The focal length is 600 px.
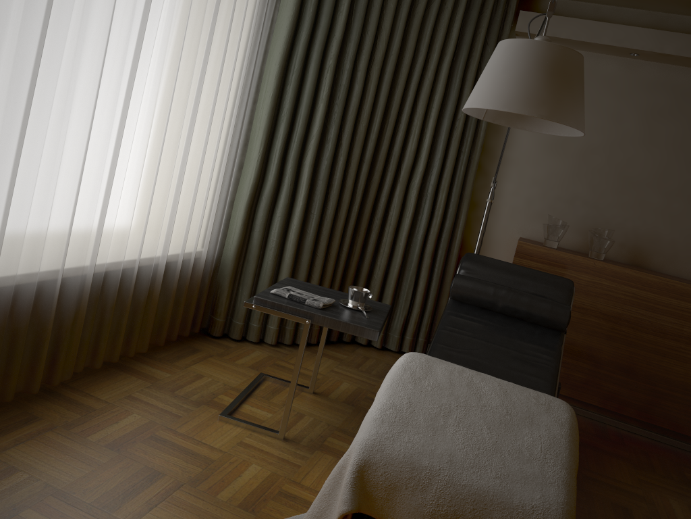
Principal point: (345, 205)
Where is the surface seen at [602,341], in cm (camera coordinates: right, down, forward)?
(148, 78, 342)

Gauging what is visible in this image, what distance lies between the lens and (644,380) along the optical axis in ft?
11.0

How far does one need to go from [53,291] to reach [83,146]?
1.74 ft

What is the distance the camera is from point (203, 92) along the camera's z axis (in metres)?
2.79

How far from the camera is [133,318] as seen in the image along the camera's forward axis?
2.68 meters

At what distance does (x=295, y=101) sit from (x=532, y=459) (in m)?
2.23

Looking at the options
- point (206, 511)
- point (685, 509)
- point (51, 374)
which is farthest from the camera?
point (685, 509)

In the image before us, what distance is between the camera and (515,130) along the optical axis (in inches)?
157

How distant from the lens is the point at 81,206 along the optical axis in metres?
2.23

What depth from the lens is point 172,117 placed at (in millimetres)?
2617

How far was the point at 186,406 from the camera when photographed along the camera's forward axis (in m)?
2.44

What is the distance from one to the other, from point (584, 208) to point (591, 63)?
3.06 feet

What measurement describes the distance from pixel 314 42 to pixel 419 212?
4.10ft

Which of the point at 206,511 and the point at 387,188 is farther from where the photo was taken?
the point at 387,188

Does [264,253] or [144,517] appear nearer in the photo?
[144,517]

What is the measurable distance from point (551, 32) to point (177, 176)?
96.8 inches

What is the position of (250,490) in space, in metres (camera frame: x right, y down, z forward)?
(-0.31, 0.94, 1.96)

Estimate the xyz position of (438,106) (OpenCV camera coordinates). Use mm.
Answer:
(575, -610, 3665)

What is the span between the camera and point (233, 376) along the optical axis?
2850mm

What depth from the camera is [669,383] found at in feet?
10.9

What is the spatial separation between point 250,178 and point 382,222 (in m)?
0.95

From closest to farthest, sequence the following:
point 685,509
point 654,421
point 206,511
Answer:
point 206,511 < point 685,509 < point 654,421

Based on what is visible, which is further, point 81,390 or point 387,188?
point 387,188
